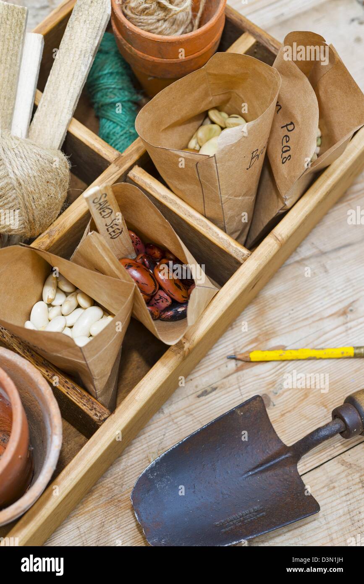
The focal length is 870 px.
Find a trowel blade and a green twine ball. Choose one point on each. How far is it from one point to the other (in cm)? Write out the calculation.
Trowel blade: at (222, 485), depth ≈ 55.6 cm
Green twine ball: at (113, 94), depth ≈ 59.5 cm
Offset across the image ≈ 26.9 cm
Depth offset = 59.5 - 55.6 = 3.9 cm
Straight-line distance = √(offset across the image² + depth offset²) = √(26.9² + 3.9²) = 27.2 cm
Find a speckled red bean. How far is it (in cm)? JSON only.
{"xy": [170, 284], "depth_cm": 53.6}
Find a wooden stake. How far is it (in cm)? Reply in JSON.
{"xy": [27, 84], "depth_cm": 56.3}
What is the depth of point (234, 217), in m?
0.56
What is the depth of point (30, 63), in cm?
56.3
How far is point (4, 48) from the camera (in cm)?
55.3
